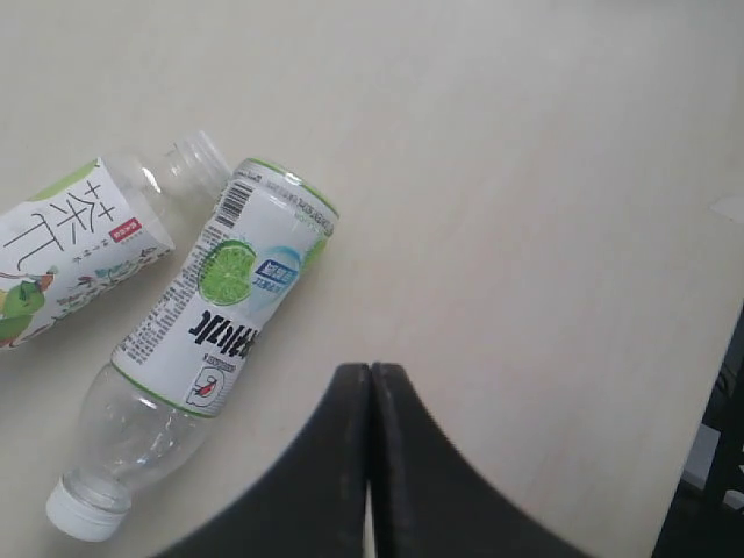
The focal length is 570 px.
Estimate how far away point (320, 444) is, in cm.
8.4
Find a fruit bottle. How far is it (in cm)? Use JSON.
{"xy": [70, 244], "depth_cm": 31.2}
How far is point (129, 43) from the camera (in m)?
0.40
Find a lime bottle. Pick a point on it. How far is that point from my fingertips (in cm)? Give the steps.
Where the fingertips would meet: pixel (377, 405), depth ~ 12.0 cm
Lime bottle: pixel (234, 302), depth ~ 31.0 cm
Forward = object depth - fingertip depth = 31.0 - 12.0 = 19.0 cm
Right of the fingertips ~ -7.5 cm
Down from the fingertips ~ -0.5 cm
Total distance = sqrt(forward**2 + right**2 + down**2) = sqrt(19.0**2 + (-7.5)**2 + (-0.5)**2) = 20.4 cm
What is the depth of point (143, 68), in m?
0.39
